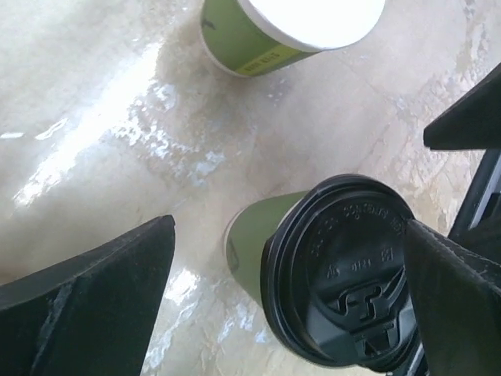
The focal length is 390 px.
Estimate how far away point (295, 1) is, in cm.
18.1
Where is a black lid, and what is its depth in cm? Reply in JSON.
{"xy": [336, 301], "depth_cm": 17.3}
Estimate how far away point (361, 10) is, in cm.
19.9
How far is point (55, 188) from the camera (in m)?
0.223
